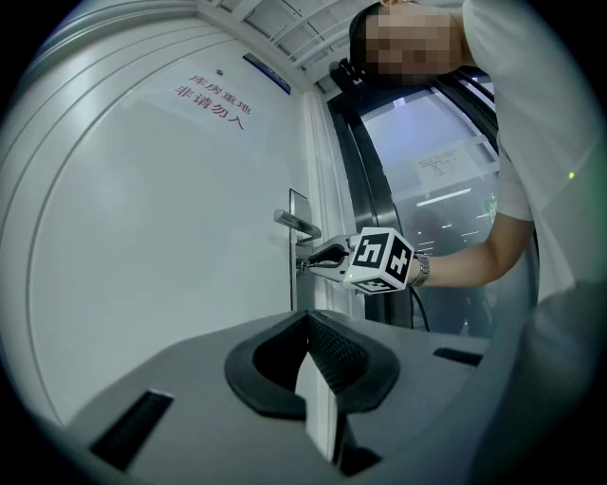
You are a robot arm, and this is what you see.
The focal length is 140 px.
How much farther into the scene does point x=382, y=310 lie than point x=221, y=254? 11.9 in
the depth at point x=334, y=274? 10.1 in
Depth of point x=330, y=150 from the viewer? 21.2 in
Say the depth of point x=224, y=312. 7.3 in
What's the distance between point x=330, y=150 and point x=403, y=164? 17.4 in
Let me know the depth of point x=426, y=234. 21.1 in
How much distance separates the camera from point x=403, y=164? 25.0 in
